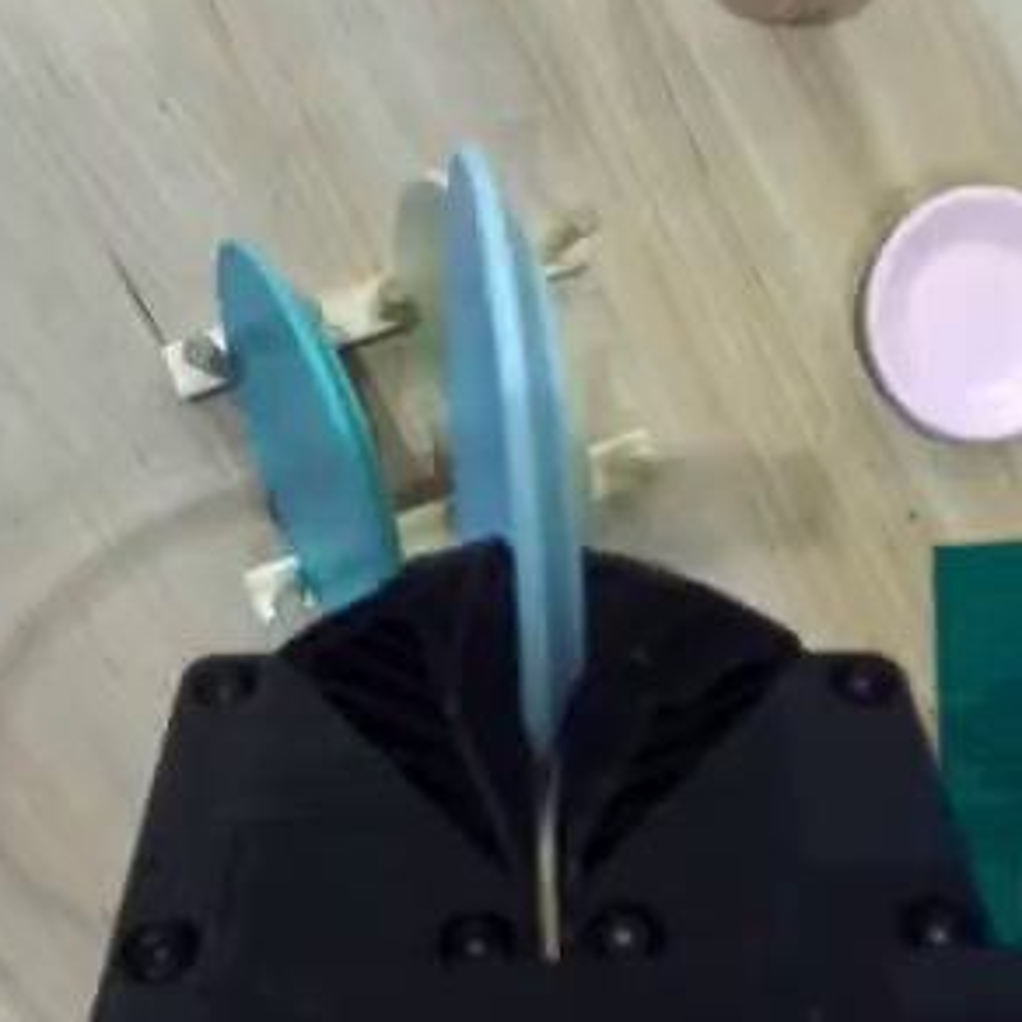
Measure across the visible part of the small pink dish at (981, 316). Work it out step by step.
True span ≈ 7.9 cm
Opposite edges: (978, 187), (978, 439)
Span in pixels = 439 - 187 = 252 px
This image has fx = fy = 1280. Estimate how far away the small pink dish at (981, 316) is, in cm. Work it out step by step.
Depth = focal length × true span / span in pixels = 1280 × 7.9 / 252 = 40.1 cm
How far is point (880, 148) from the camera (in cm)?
40.9
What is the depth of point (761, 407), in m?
0.406
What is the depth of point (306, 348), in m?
0.267
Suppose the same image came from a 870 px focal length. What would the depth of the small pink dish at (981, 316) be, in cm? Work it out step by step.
Depth = focal length × true span / span in pixels = 870 × 7.9 / 252 = 27.3 cm
